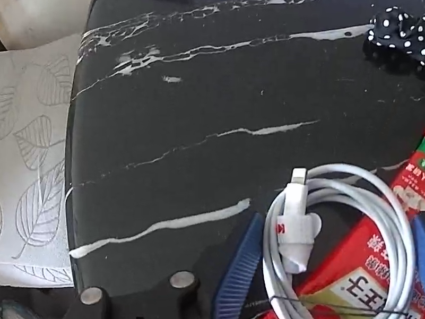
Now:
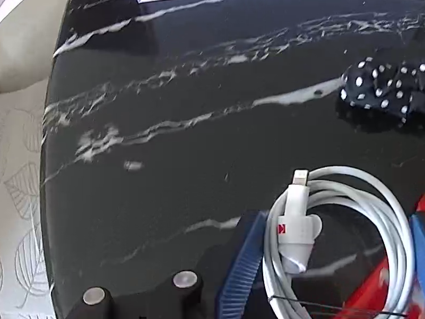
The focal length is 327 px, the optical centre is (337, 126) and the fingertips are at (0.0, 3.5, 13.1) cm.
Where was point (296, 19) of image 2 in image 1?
out of view
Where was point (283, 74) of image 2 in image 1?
[316, 17]
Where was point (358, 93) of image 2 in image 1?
[384, 34]
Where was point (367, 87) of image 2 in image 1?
[392, 29]
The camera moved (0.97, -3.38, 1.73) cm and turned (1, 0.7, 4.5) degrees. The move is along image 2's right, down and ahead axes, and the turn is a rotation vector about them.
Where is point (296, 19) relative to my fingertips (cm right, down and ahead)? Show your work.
Same point in image 1: out of view, so can't triangulate
Depth by eye ≈ 20.1 cm
Right of the camera ≈ -2.6 cm
Down from the camera ≈ -6.9 cm
From the fingertips = (right, down, depth) - fingertips = (-2.6, -6.9, 20.1) - (0.0, 3.5, 13.1) = (-2.6, -10.4, 7.0) cm
Is that point where the fingertips would close? no
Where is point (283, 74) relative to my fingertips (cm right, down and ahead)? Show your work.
Same point in image 1: (316, 17)
Lens distortion: too large to triangulate
Depth by eye ≈ 17.7 cm
Right of the camera = (x - centre x) · depth / focal length = (283 - 337) · 17.7 / 327 = -2.9 cm
Down from the camera = (y - centre y) · depth / focal length = (74 - 126) · 17.7 / 327 = -2.8 cm
From the fingertips = (right, down, depth) - fingertips = (-2.9, -2.8, 17.7) - (0.0, 3.5, 13.1) = (-2.9, -6.3, 4.6) cm
Is that point where the fingertips would close? no
